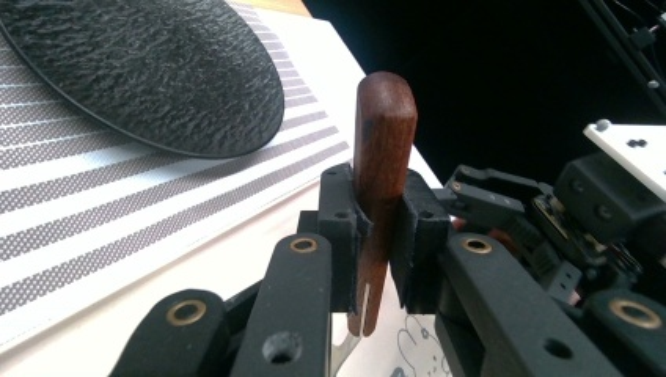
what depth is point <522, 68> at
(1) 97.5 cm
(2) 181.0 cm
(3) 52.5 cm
1
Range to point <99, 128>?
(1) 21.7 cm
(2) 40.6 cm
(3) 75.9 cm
1
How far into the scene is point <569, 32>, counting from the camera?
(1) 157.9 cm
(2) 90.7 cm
2
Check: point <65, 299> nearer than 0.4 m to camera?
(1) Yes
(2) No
1
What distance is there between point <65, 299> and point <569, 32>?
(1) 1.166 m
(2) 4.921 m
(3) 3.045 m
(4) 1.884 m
1
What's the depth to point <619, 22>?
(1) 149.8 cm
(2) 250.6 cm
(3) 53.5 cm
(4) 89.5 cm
4
